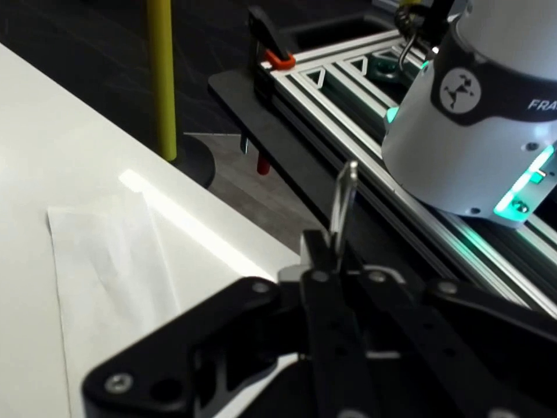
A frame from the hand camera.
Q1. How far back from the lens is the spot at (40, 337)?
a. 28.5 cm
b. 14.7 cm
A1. a. 28.5 cm

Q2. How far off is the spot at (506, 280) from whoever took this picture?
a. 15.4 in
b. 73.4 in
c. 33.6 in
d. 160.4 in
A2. a. 15.4 in

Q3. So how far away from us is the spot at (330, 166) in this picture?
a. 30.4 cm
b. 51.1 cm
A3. b. 51.1 cm

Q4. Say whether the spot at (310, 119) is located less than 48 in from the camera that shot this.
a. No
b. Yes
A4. b. Yes

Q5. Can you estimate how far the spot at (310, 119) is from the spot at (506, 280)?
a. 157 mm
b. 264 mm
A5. b. 264 mm

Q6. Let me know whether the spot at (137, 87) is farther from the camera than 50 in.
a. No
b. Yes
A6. b. Yes

